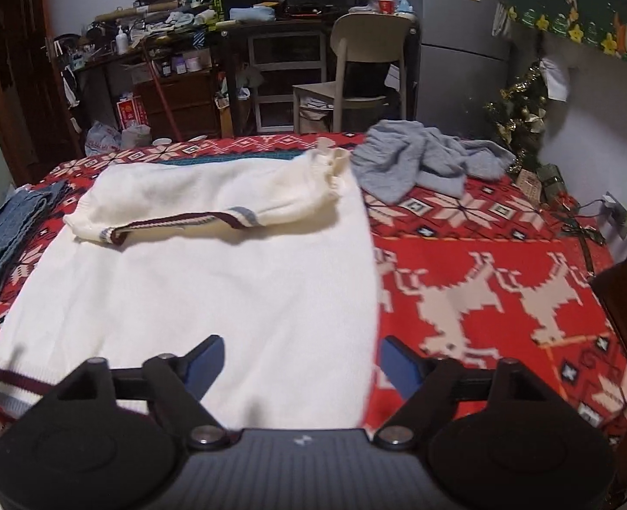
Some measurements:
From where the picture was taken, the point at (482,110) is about 1.41 meters away.
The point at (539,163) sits 1.22 meters from the camera.
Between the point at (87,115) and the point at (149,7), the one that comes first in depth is the point at (149,7).
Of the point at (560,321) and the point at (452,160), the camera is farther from the point at (452,160).
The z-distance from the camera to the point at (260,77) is 1.66 meters.
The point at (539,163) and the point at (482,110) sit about 0.42 meters from each other.
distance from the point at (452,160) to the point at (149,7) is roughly 2.07 meters
